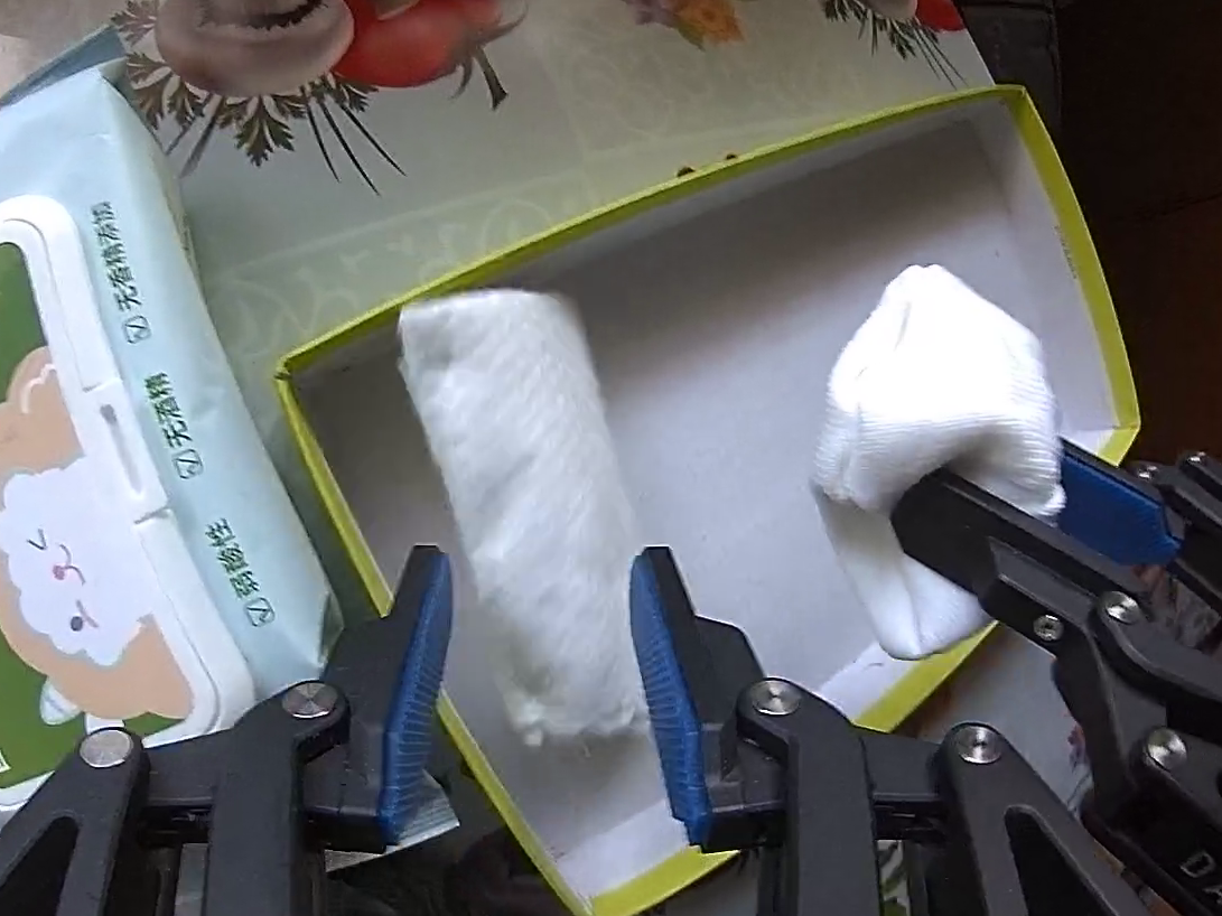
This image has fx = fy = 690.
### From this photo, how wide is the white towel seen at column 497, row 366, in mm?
About 36 millimeters, judging by the image.

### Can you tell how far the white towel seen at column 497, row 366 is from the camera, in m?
Roughly 0.138 meters.

